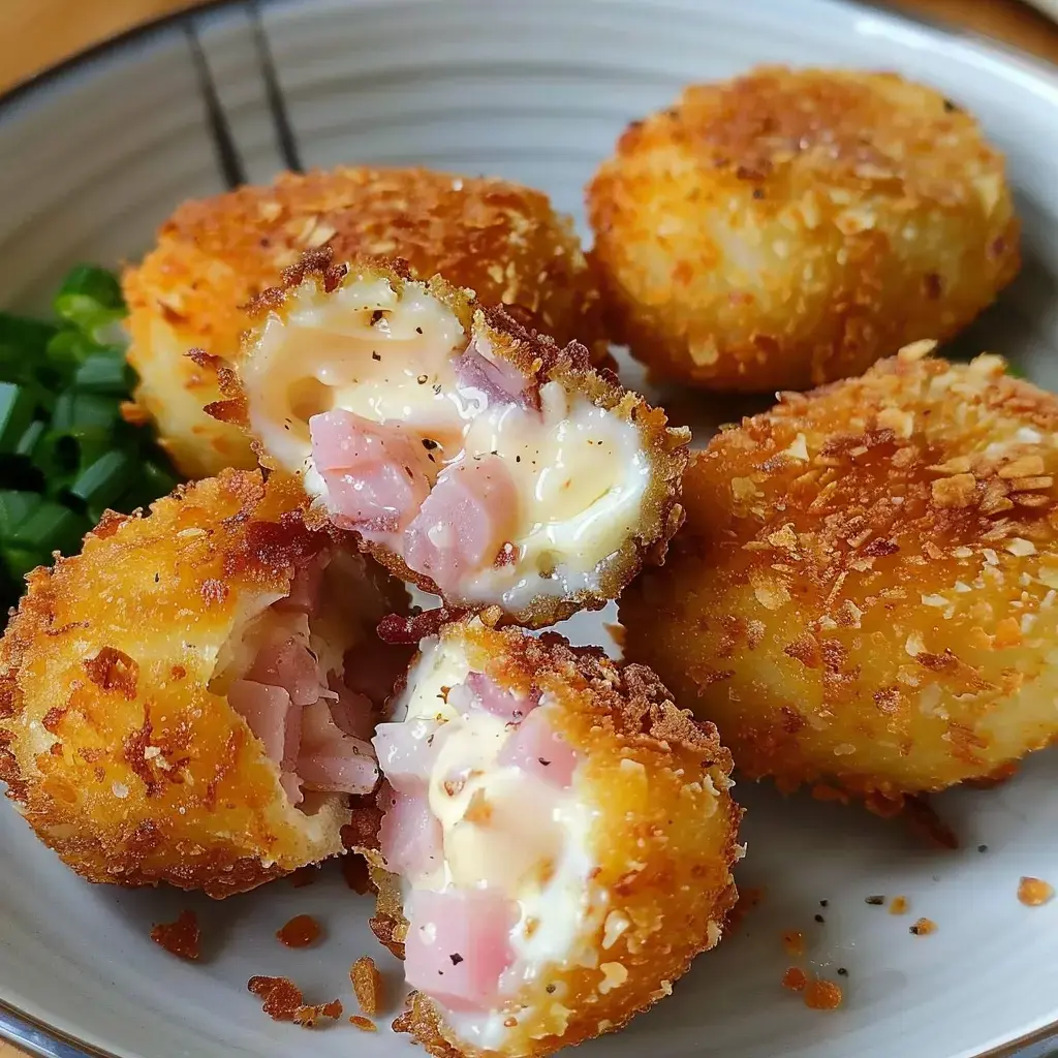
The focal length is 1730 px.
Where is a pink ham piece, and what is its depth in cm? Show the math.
Position in the image: (464, 522)
Opposite edges: (428, 576), (502, 460)
Size in pixels = √((502 − 428)² + (576 − 460)²) = 138 px
Actual size ≈ 1.5 cm
Depth = focal length × actual size ÷ size in pixels = 1730 × 1.5 ÷ 138 = 18.8 cm
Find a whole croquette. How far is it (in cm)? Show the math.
Position in the image: (348, 223)
Opposite edges: (128, 324), (568, 219)
Size in pixels = √((568 − 128)² + (324 − 219)²) = 452 px
Actual size ≈ 6.4 cm
Depth = focal length × actual size ÷ size in pixels = 1730 × 6.4 ÷ 452 = 24.5 cm
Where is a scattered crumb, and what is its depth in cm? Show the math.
Position in the image: (291, 1002)
Opposite edges: (247, 984), (336, 1019)
Size in pixels = √((336 − 247)² + (1019 − 984)²) = 96 px
Actual size ≈ 1.1 cm
Depth = focal length × actual size ÷ size in pixels = 1730 × 1.1 ÷ 96 = 19.8 cm
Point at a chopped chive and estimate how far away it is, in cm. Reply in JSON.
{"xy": [101, 483], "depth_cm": 23.9}
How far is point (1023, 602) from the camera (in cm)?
20.3
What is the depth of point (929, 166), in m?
0.253
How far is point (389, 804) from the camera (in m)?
0.196
